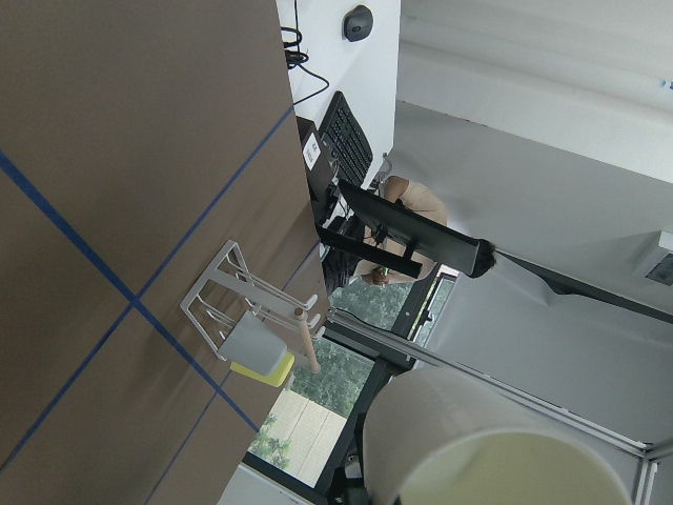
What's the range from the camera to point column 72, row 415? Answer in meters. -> It's about 0.59 meters away.
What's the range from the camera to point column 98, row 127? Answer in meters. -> It's about 0.47 meters away.
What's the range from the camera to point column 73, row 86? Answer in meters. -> It's about 0.43 meters away.
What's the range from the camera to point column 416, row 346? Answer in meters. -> It's about 1.37 meters away.
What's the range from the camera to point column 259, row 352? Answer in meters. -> It's about 0.69 meters away.
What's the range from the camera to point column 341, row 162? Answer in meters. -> It's about 1.33 meters away.
